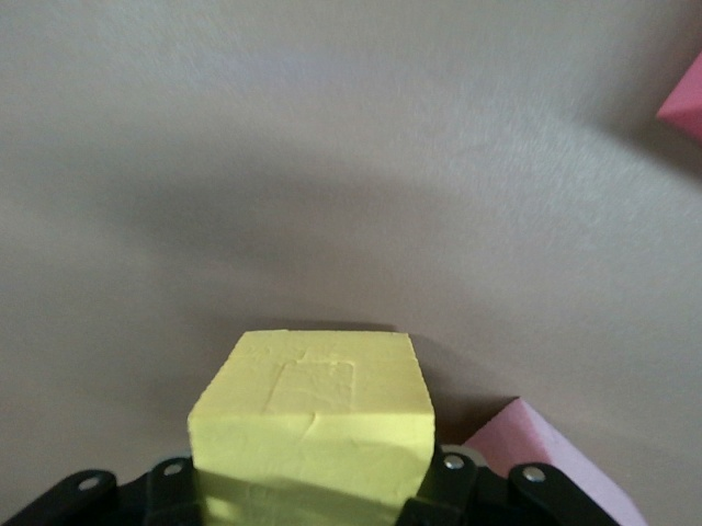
Depth to the spot at (226, 307), please. (in millimeters)
175 mm.

Which one is closer up, the spot at (476, 378) or the spot at (224, 492)?
The spot at (224, 492).

Depth-wise, the spot at (108, 414) or the spot at (128, 167): which comes first?
The spot at (128, 167).

How long would a straight line from the spot at (476, 378) to the spot at (128, 167) be in millimeters?
162 mm.

What depth would a depth sensor at the camera report for the spot at (366, 201) in millimeters?
159 mm.

What is the distance between the camera and the spot at (511, 129) in millimeters?
148 mm.

